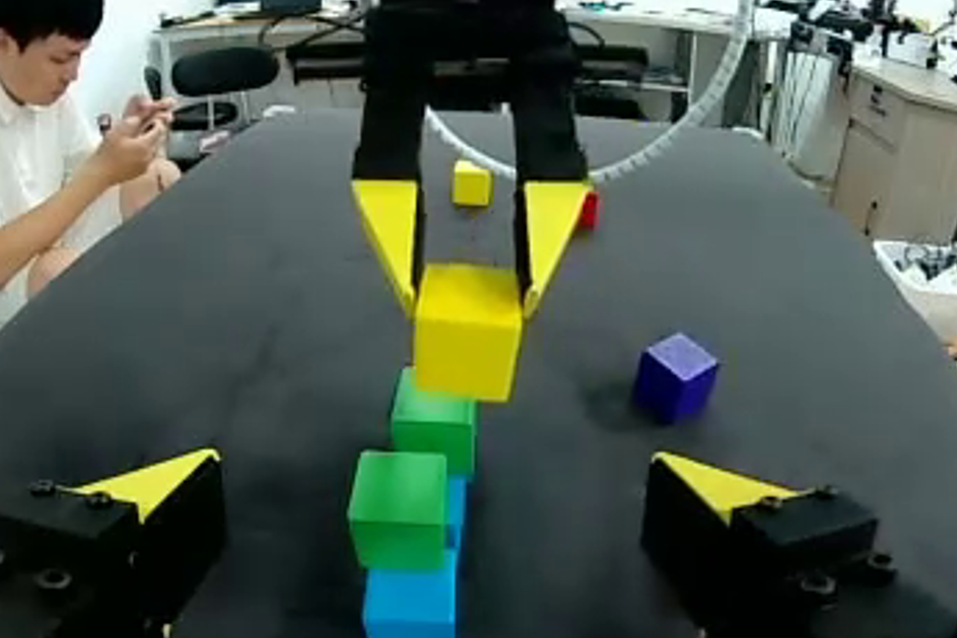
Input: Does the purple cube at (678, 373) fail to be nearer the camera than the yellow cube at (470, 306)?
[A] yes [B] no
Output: [A]
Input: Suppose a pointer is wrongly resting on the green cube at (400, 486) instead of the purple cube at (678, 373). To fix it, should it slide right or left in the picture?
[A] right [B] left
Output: [A]
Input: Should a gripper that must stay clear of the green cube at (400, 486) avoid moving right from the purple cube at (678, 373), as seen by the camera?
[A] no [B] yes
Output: [A]
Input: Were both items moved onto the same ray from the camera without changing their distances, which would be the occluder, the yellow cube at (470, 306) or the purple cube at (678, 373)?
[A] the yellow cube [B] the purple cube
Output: [A]
